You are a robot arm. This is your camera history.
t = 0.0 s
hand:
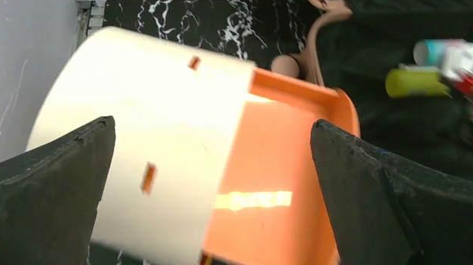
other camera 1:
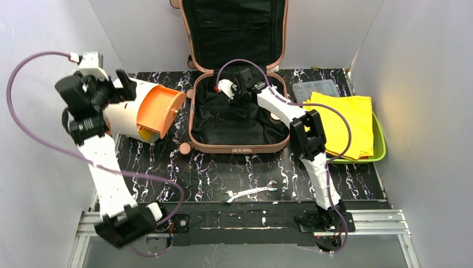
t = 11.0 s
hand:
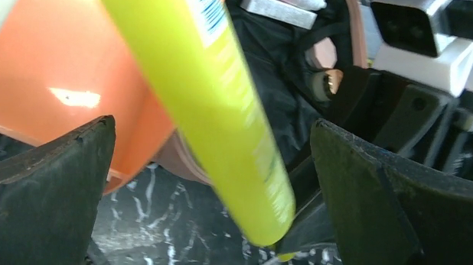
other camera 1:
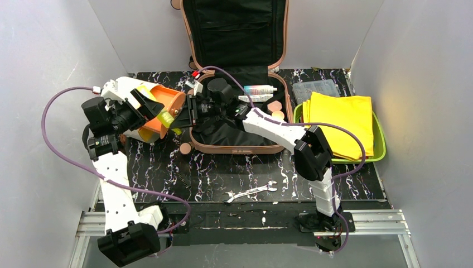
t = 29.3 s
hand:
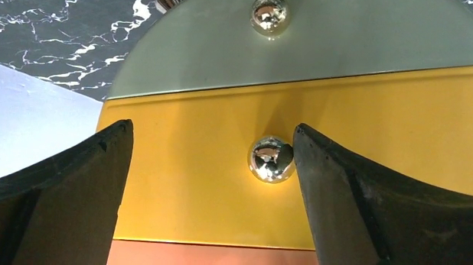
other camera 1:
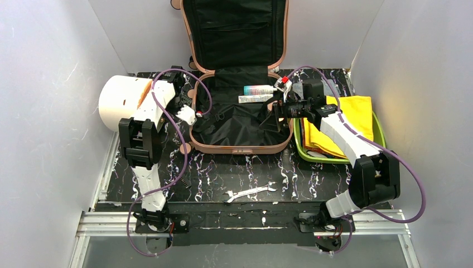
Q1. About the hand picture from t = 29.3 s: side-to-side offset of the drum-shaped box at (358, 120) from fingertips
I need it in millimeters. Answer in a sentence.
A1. The left-right offset of the drum-shaped box at (358, 120) with respect to the end effector is 68 mm right.

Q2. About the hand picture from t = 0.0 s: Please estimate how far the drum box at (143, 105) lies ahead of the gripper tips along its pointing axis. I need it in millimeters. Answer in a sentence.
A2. In the gripper's forward direction, the gap from the tips to the drum box at (143, 105) measures 83 mm.

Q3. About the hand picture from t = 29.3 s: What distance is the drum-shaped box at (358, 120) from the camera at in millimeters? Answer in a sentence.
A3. The scene depth at the drum-shaped box at (358, 120) is 153 mm.

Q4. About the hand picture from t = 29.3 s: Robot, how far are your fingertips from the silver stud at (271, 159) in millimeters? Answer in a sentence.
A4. The separation between the fingertips and the silver stud at (271, 159) measures 31 mm.

